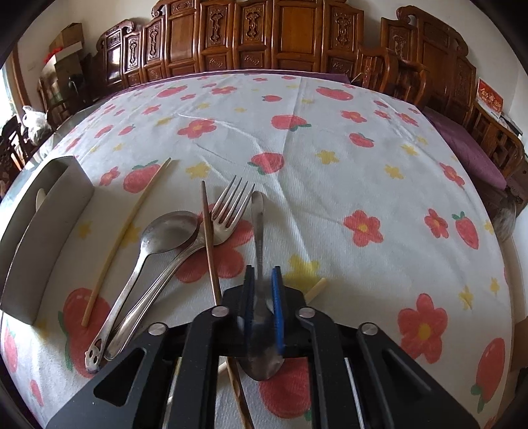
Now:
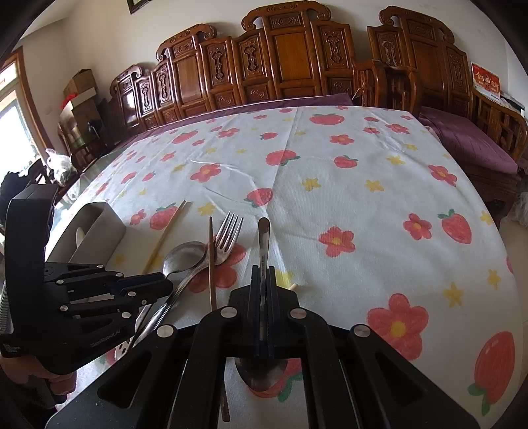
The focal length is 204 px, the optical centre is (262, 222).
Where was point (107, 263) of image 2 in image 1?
[69, 234]
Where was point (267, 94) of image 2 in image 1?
[261, 63]
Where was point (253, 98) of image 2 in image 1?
[246, 64]
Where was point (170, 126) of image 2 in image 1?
[154, 83]
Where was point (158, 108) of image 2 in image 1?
[144, 65]
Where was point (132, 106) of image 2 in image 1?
[117, 61]
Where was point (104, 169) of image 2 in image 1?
[78, 124]
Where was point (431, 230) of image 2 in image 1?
[448, 229]
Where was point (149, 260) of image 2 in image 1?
[121, 232]
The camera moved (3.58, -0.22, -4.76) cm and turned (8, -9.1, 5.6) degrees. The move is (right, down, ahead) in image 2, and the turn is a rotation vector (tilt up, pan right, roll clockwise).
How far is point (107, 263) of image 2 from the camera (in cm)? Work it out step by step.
Same point in image 1: (69, 234)
Lens distortion: too large to triangulate
Depth: about 22.6 cm
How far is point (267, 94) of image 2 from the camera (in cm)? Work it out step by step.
Same point in image 1: (261, 63)
Lens distortion: too large to triangulate
Depth: about 101.8 cm
